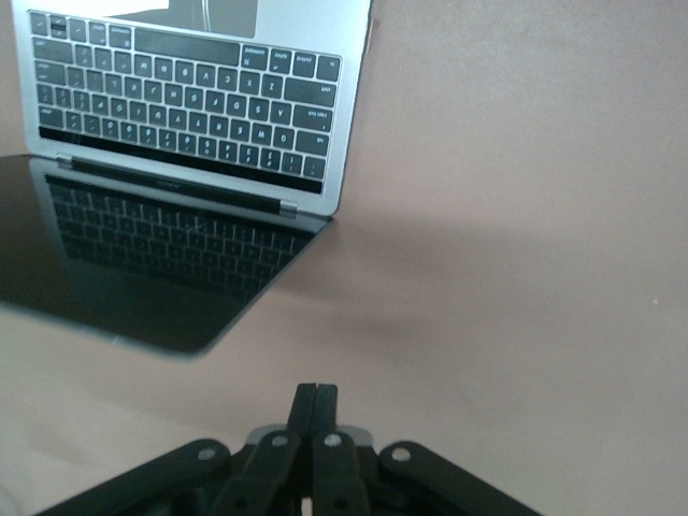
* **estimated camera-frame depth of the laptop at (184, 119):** 13.5 inches
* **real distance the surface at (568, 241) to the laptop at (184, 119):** 12.6 inches
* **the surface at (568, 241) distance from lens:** 12.4 inches
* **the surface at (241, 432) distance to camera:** 17.1 inches
